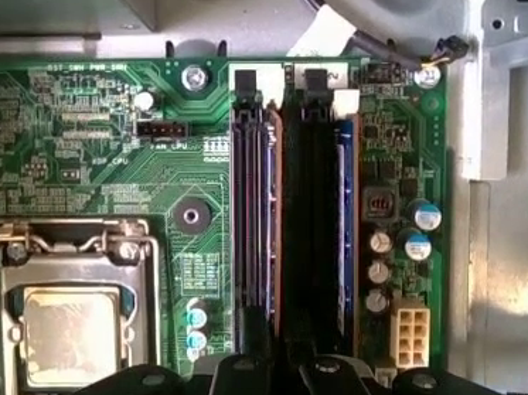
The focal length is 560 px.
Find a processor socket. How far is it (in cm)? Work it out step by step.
Pixel: (74, 323)
Endpoints: (24, 338), (120, 336)
Size in pixels = √((120 - 24)² + (338 - 336)²) = 96 px
Real size ≈ 3.0 cm
Distance from the camera = focal length · real size / size in pixels = 560 · 3.0 / 96 = 17.5 cm
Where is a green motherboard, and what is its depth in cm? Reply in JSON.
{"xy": [7, 234], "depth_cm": 17.6}
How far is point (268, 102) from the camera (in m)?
0.16
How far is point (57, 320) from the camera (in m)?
0.18
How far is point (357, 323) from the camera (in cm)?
16.2
